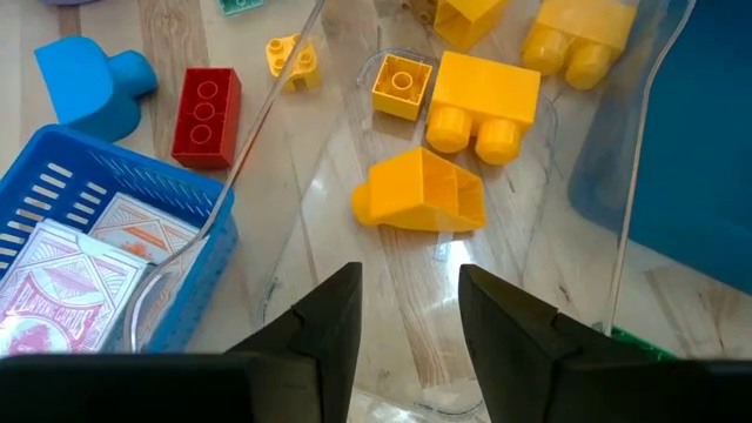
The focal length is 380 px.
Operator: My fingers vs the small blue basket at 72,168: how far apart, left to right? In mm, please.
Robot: That's 184mm to the left.
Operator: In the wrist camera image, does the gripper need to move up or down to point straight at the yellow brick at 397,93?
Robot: Needs to go up.
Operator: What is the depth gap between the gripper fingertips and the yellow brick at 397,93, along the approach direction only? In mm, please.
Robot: Approx. 165mm.
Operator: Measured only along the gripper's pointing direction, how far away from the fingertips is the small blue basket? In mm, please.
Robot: About 114mm along the axis.
